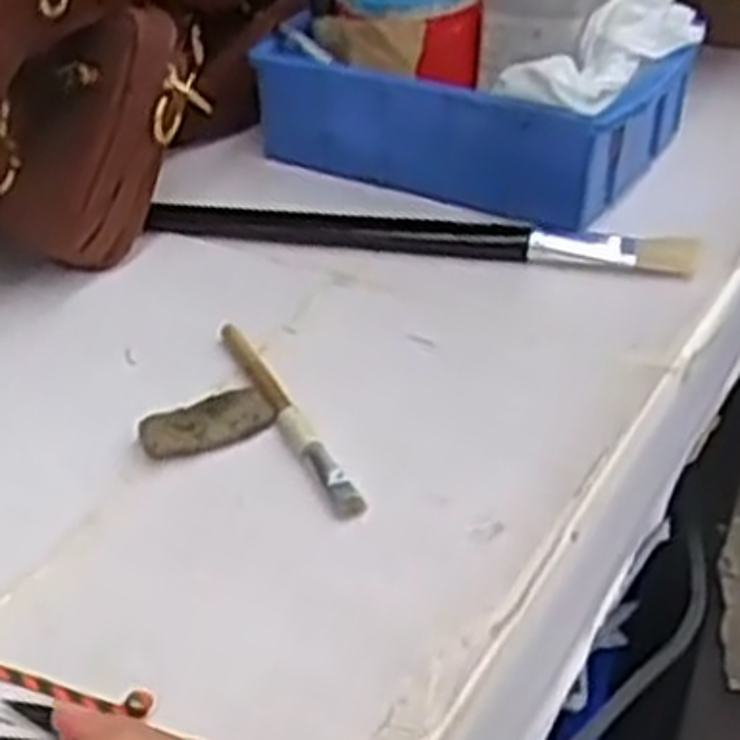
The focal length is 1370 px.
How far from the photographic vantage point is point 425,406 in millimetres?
562

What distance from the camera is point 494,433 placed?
0.55 m

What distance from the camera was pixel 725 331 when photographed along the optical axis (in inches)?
24.32

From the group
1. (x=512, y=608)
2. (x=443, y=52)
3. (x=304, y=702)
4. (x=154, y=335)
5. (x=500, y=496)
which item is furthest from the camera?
(x=443, y=52)

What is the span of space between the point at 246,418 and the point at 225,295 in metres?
0.10

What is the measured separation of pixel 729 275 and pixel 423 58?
0.657 feet

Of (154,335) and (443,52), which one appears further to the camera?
(443,52)

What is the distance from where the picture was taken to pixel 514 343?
23.73 inches

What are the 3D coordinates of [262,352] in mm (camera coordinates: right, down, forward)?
(-46, -7, 588)

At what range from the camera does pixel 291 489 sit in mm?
522

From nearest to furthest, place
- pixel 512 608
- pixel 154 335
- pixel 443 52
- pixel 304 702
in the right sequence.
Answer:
pixel 304 702 → pixel 512 608 → pixel 154 335 → pixel 443 52

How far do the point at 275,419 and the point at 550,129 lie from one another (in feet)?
0.69

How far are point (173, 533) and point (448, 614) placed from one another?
106 millimetres

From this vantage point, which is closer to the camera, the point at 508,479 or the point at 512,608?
the point at 512,608

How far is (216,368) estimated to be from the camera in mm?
578

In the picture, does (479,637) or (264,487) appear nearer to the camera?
(479,637)

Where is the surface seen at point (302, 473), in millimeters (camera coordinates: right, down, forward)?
(-26, 40, 524)

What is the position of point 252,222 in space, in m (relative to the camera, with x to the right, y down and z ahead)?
(-0.058, -0.073, 0.675)

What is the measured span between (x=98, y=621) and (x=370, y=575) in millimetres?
96

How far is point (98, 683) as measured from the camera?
17.08 inches

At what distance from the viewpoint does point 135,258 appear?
2.176 ft

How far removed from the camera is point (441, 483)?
1.739 feet

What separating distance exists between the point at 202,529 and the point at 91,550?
4.2 cm
